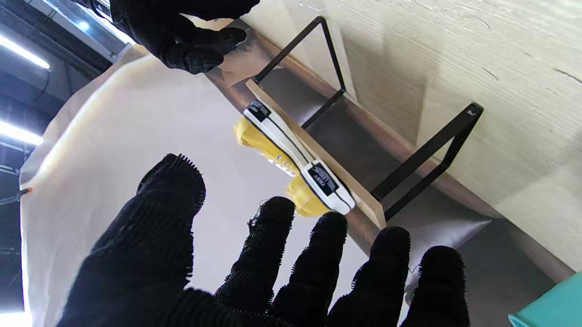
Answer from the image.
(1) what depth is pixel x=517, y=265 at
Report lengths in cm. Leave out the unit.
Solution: 38.2
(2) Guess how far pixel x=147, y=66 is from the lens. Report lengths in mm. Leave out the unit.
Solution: 799
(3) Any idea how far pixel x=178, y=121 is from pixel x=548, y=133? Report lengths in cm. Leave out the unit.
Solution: 74.6
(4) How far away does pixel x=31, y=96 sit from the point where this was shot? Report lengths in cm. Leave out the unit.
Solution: 261.8
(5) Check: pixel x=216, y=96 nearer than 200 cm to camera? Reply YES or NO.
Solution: YES
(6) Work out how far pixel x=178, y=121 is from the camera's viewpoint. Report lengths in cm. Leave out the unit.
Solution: 71.7
